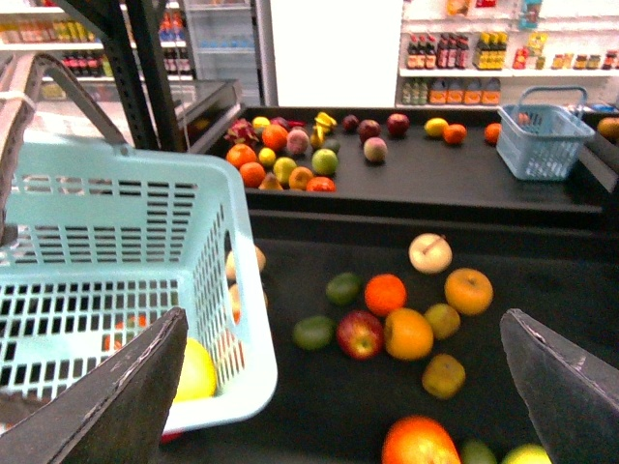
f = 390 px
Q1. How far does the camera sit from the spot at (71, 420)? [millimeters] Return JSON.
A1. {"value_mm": 63}

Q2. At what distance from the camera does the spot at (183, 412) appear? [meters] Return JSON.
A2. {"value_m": 0.285}

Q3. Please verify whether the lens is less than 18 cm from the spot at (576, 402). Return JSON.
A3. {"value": true}

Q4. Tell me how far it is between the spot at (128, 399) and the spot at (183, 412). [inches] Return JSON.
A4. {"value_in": 9.5}

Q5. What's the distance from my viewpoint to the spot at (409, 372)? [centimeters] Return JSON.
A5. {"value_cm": 65.6}

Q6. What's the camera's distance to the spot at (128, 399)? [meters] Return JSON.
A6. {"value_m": 0.073}

